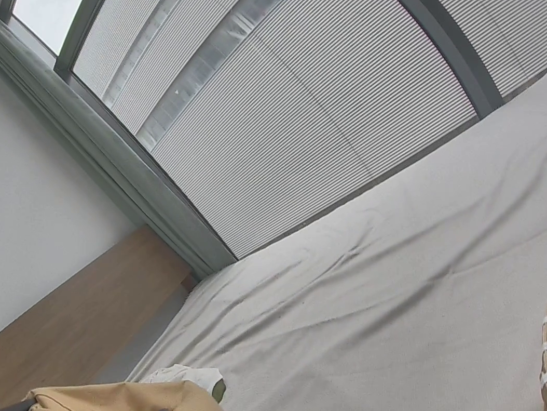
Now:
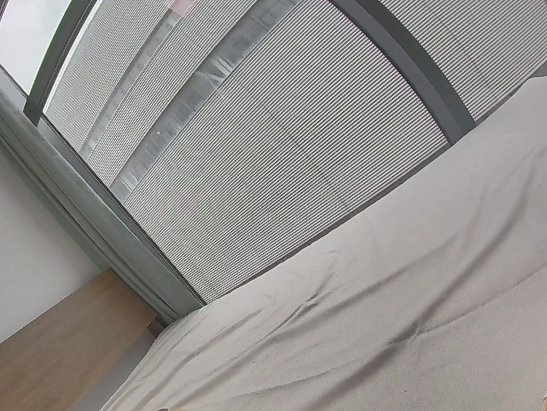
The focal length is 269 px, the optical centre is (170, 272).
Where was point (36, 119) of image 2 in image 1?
[67, 78]
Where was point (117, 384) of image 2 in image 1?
[155, 334]
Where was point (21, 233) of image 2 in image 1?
[57, 191]
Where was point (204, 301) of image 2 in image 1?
[236, 256]
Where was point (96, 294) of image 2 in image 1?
[134, 249]
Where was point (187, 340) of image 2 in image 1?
[226, 290]
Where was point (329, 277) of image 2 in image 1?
[367, 231]
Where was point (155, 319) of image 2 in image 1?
[189, 274]
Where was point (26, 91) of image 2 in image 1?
[55, 51]
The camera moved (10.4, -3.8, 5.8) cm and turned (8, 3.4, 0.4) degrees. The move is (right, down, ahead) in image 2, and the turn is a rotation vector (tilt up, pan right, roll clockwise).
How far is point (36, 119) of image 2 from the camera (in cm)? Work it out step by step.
In image 1: (67, 78)
Lens distortion: too large to triangulate
Estimated depth ~ 147.6 cm
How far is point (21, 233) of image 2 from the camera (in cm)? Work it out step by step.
In image 1: (57, 191)
Lens distortion: too large to triangulate
Estimated depth ~ 137.4 cm
